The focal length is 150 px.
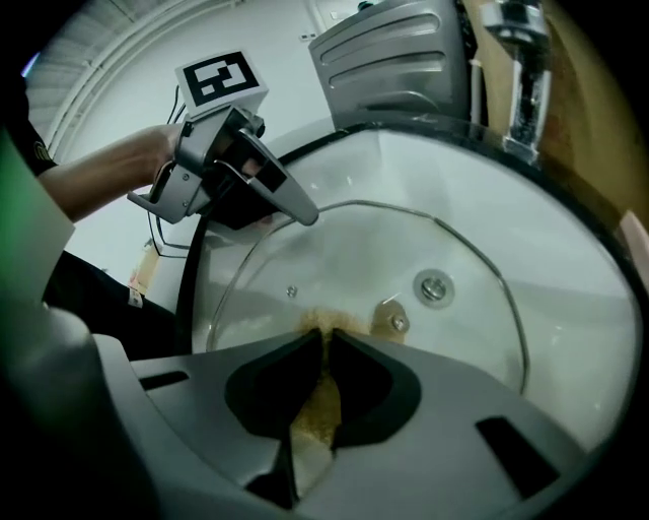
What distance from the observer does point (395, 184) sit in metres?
0.25

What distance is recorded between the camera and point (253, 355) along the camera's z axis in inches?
2.49

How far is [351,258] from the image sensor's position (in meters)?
0.21

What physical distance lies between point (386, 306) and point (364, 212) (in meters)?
0.15

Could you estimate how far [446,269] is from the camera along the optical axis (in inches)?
7.44

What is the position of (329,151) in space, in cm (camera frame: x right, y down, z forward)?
(0.4, -17.1, 22.2)

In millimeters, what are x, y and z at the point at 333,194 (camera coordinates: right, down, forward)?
(11, -104, 244)

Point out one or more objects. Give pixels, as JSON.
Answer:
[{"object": "yellow-brown sponge", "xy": [317, 402]}]

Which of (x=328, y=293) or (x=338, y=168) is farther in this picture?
(x=338, y=168)

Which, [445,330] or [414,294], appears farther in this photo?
[414,294]

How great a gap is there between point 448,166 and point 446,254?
0.12m

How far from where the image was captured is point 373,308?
0.587ft

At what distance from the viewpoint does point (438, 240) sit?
0.690 ft

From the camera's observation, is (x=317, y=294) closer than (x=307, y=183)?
Yes

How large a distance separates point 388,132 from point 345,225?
0.571ft

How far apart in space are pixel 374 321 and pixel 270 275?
14.2 cm

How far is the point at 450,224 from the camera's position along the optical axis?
0.19 meters

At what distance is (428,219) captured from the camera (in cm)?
22.0
